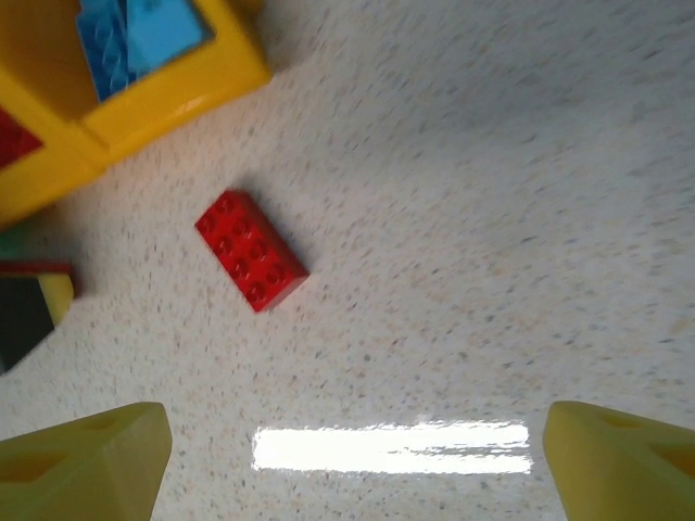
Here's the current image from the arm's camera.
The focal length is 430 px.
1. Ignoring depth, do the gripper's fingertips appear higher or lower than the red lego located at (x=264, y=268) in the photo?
lower
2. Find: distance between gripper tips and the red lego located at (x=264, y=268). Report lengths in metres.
0.145
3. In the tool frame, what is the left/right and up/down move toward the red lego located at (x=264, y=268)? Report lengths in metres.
left by 0.047, down by 0.030
